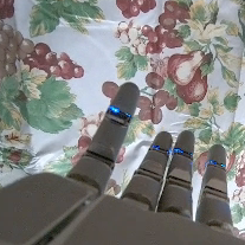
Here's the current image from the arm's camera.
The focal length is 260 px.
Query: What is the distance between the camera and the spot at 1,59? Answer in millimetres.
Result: roughly 450 millimetres
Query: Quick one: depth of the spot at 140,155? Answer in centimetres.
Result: roughly 53.1 centimetres
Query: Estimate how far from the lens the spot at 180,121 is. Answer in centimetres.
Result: roughly 50.4 centimetres
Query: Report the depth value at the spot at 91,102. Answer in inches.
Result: roughly 18.9 inches
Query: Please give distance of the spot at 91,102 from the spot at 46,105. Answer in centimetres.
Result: roughly 6.4 centimetres
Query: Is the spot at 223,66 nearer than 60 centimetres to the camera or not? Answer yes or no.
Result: yes
